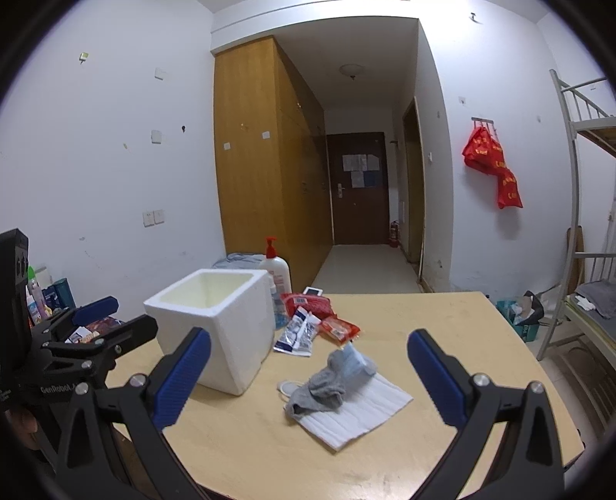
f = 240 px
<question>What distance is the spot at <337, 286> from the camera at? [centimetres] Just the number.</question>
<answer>257.6</answer>
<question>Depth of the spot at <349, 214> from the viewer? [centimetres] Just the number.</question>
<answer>417.1</answer>
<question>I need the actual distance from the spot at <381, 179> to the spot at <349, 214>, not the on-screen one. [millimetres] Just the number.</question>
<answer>869</answer>
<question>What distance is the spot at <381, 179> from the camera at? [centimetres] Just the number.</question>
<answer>384.8</answer>
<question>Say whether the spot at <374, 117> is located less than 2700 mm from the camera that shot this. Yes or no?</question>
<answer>no</answer>
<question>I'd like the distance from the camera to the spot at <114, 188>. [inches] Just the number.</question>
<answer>35.1</answer>
